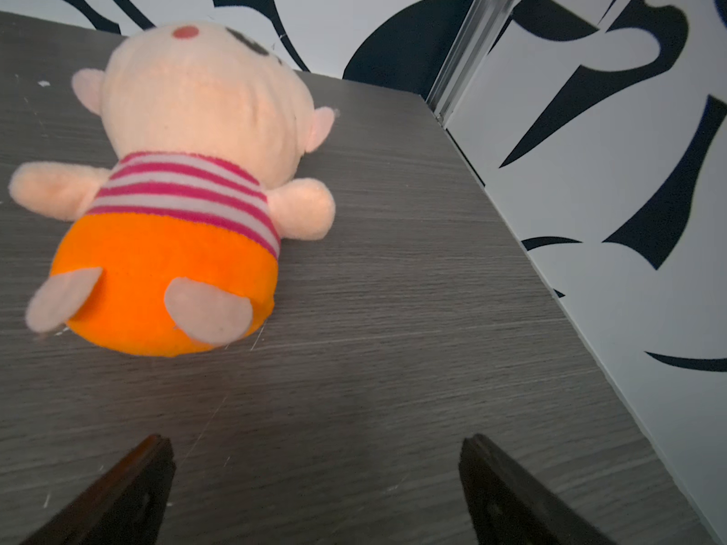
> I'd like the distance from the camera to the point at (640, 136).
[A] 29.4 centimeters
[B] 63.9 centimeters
[A] 29.4 centimeters
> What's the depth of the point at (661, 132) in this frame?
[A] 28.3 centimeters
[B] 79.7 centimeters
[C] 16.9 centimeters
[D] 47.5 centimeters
[A] 28.3 centimeters
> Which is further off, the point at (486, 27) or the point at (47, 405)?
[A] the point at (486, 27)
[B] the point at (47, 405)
[A] the point at (486, 27)
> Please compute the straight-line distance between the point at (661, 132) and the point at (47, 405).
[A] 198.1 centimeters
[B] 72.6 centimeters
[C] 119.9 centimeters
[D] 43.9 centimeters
[D] 43.9 centimeters
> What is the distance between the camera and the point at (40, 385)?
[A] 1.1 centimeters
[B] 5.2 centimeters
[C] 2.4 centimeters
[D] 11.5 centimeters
[D] 11.5 centimeters
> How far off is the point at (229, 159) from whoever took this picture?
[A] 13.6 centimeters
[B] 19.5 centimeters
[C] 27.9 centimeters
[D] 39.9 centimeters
[A] 13.6 centimeters
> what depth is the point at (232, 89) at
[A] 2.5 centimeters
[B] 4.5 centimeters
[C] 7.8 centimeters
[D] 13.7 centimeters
[D] 13.7 centimeters
